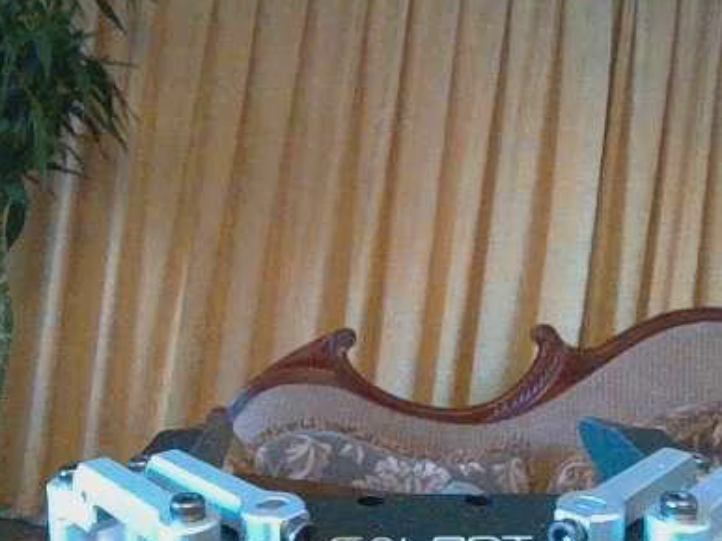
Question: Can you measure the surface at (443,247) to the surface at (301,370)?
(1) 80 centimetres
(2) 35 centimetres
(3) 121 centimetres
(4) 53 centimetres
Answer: 1

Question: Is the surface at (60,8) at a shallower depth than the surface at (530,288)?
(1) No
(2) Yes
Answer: 2

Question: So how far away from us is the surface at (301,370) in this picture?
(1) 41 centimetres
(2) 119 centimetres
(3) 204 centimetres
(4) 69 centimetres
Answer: 3

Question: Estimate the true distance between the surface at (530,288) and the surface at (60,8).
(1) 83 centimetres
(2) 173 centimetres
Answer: 2

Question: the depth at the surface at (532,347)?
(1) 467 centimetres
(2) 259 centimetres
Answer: 2

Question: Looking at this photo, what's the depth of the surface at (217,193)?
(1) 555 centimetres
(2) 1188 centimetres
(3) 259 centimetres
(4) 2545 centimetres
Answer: 3

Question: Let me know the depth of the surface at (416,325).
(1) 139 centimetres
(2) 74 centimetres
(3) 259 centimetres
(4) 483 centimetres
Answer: 3

